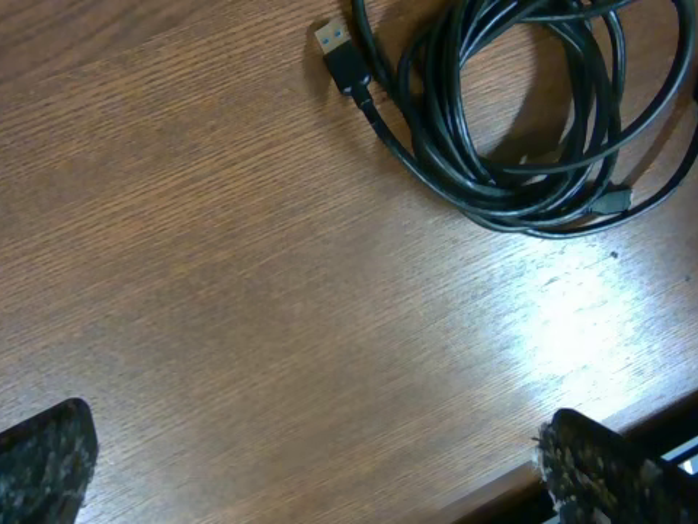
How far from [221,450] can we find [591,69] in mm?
268

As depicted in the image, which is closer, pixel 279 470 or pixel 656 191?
pixel 279 470

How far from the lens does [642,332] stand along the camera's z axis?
0.30 metres

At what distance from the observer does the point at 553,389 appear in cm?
29.1

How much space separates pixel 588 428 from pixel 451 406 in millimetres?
198

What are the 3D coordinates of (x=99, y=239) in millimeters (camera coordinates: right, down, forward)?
(-113, -10, 209)

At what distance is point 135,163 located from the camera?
0.21 metres

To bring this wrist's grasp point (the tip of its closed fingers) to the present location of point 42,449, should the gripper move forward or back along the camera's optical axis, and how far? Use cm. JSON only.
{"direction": "back", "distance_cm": 2.1}

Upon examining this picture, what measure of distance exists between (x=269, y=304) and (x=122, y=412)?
9.0 centimetres

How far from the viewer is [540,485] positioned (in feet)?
1.00

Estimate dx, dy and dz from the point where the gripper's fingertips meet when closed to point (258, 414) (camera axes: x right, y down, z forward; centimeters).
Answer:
(-4.3, 4.6, 15.1)

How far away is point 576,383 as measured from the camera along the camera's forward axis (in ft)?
0.96

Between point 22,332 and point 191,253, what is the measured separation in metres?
0.08

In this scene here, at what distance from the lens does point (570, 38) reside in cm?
23.3

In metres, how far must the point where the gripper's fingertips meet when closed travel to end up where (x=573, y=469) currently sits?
0.05

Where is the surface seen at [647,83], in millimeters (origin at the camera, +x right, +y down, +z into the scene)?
(162, -97, 261)

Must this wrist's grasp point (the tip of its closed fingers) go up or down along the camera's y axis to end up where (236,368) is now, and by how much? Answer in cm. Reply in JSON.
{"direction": "down", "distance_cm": 2.0}

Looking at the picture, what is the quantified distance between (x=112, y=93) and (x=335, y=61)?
0.320 ft

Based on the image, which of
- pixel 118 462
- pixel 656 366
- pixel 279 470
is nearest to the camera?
pixel 118 462

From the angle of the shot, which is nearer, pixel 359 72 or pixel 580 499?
pixel 580 499

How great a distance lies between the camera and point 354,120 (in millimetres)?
227

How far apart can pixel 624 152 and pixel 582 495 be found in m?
0.23

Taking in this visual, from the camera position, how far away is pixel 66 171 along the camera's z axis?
7.89 inches

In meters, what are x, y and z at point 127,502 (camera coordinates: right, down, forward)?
(-0.116, 0.125, 0.239)

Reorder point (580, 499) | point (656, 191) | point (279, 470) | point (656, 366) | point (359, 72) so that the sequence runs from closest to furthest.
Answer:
point (580, 499) → point (359, 72) → point (279, 470) → point (656, 191) → point (656, 366)

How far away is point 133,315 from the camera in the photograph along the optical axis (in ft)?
0.72

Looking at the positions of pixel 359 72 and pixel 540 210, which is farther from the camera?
pixel 540 210
